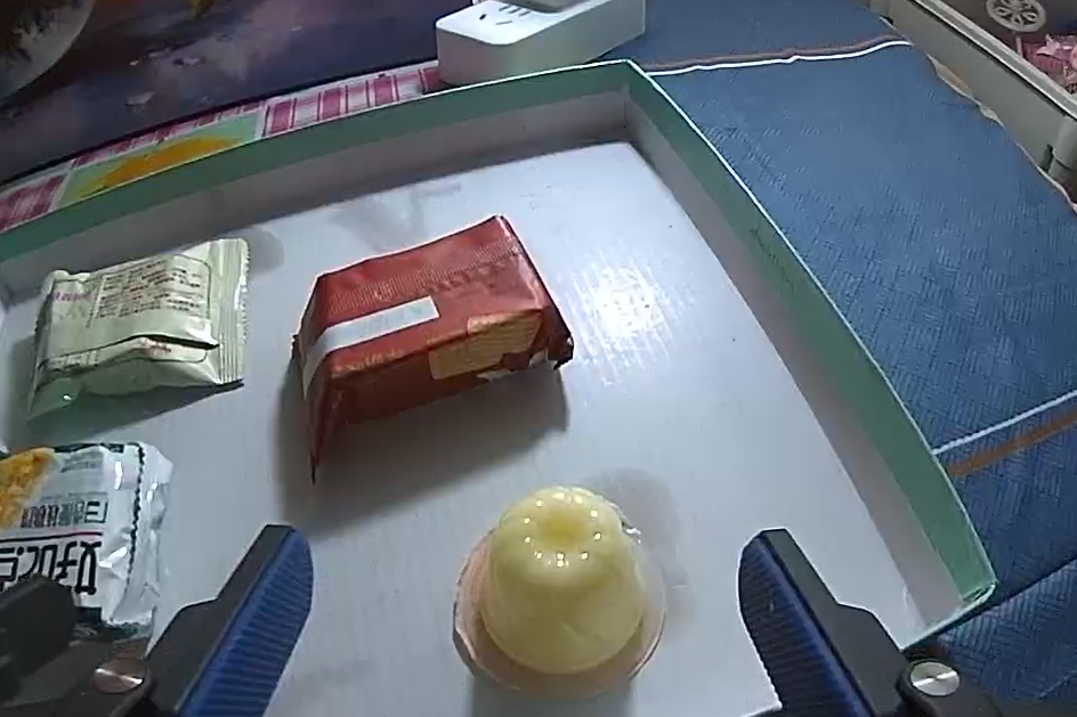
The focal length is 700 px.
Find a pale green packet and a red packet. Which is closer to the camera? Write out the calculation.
Pale green packet: at (142, 325), depth ≈ 20.6 cm
Red packet: at (426, 328), depth ≈ 18.2 cm
Depths: 18.2 < 20.6
Closer to the camera: red packet
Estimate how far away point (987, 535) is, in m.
0.154
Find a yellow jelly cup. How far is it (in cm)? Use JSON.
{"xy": [565, 603], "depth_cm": 12.6}
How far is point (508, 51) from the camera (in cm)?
29.0
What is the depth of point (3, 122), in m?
0.313
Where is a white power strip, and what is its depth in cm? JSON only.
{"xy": [540, 16], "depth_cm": 30.3}
